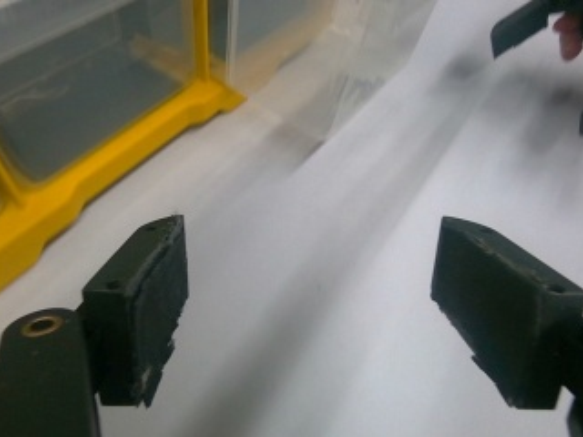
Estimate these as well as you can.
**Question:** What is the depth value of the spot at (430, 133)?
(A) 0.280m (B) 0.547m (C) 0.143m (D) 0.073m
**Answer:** A

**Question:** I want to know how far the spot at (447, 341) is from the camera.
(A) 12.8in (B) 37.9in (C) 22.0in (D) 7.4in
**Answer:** D

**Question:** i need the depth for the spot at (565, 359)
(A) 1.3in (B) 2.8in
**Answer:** B

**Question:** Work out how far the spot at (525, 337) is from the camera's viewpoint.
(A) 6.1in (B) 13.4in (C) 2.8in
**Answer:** C

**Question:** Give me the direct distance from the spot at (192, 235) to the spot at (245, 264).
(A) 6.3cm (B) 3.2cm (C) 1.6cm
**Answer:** B

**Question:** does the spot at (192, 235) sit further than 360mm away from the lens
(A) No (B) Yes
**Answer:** A

